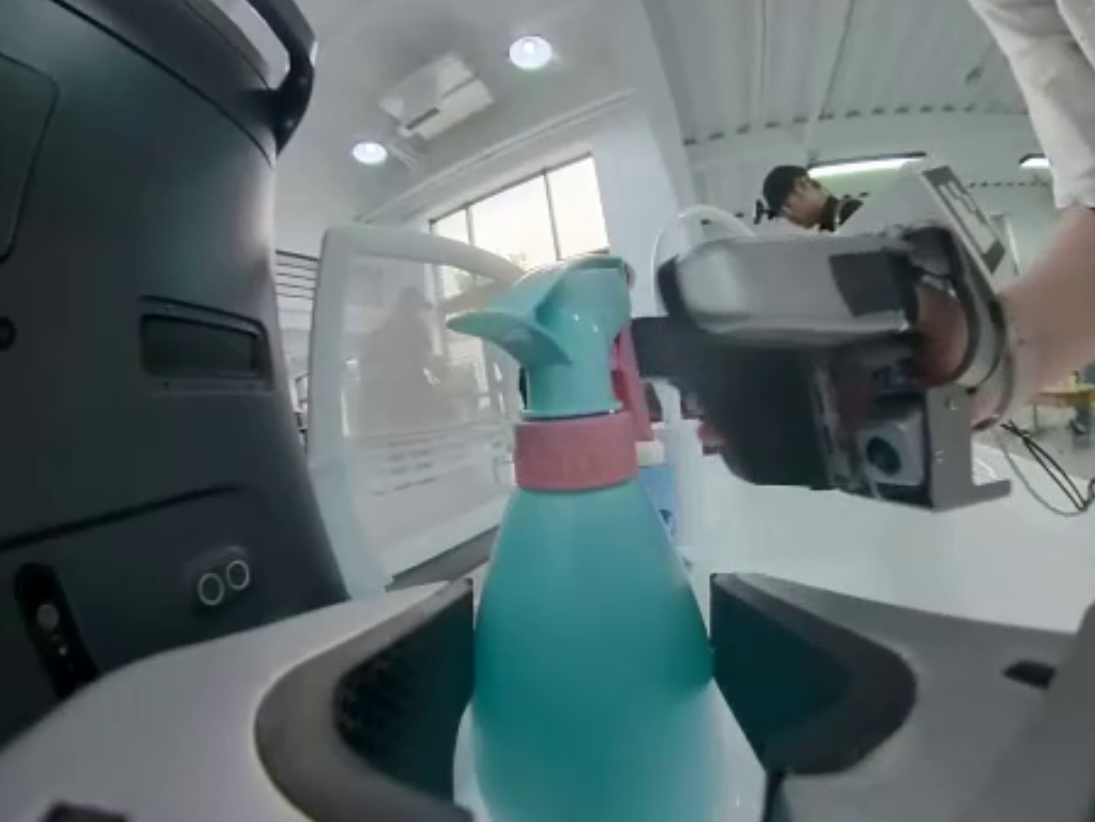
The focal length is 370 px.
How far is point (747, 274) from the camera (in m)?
0.092
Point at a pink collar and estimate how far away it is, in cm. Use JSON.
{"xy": [574, 452], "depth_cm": 7.9}
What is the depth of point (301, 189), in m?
4.089
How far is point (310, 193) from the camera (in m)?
4.233
